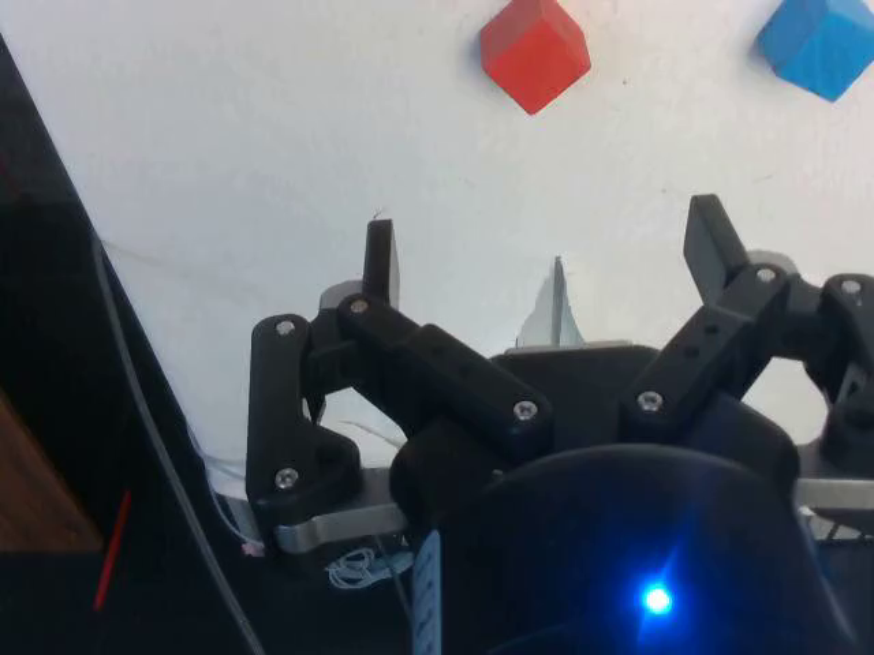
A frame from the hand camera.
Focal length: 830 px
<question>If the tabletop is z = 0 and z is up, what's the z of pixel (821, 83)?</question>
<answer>It's 5.1 cm up.</answer>
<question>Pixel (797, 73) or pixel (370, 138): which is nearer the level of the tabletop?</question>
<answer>It's pixel (370, 138).</answer>
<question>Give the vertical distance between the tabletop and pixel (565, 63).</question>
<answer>Its height is 4.9 cm.</answer>
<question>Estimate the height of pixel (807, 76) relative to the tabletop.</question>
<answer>Its height is 5.0 cm.</answer>
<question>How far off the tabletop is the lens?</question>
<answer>The camera is at 52.6 cm.</answer>
